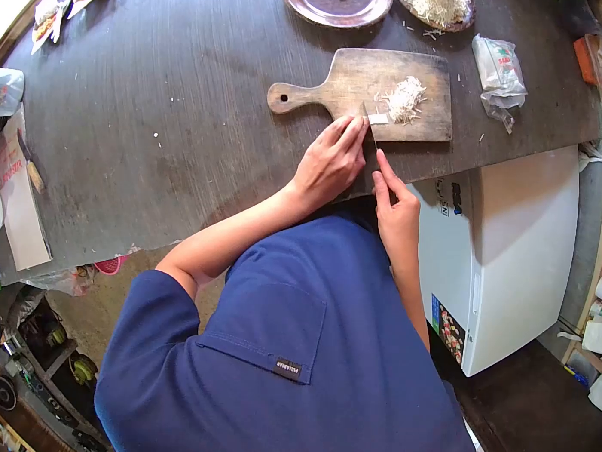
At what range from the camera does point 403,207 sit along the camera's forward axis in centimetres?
35.7

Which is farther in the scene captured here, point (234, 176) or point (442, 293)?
point (442, 293)

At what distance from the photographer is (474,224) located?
1.983 feet

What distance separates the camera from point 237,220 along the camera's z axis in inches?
15.50

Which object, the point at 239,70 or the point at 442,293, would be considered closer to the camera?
the point at 239,70

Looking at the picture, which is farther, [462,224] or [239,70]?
[462,224]

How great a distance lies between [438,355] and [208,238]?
1089mm

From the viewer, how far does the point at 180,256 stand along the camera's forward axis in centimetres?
36.9

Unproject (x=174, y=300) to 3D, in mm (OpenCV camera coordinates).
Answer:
(-148, 88, 275)

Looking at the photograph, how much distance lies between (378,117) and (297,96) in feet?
0.45

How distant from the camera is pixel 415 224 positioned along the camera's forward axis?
368 millimetres

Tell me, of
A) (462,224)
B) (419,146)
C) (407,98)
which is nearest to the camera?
(407,98)

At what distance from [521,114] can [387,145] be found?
35.0 centimetres

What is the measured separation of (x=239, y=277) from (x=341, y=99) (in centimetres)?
31.2

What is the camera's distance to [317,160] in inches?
14.69

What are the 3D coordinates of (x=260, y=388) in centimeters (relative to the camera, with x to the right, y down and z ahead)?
(-3.2, 12.1, 16.8)

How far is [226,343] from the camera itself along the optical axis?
19.9 centimetres

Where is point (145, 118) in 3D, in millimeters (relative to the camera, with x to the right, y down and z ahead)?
(-293, -192, 396)

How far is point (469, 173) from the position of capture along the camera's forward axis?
57.9 centimetres

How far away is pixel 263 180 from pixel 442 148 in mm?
330

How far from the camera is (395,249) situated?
36.3 cm

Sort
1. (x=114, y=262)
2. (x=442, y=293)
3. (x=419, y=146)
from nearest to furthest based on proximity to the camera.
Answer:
1. (x=419, y=146)
2. (x=442, y=293)
3. (x=114, y=262)

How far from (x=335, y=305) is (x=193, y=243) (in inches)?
9.12
